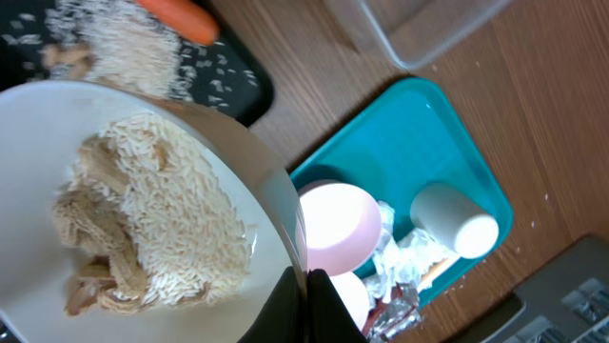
Q: narrower than 3 cm, the white cup @ (444, 213)? Yes or no?
A: no
Q: Compute the depth of the white cup @ (444, 213) in camera coordinates.
A: 36.9 cm
Q: i need the depth for the black tray
A: 32.5 cm
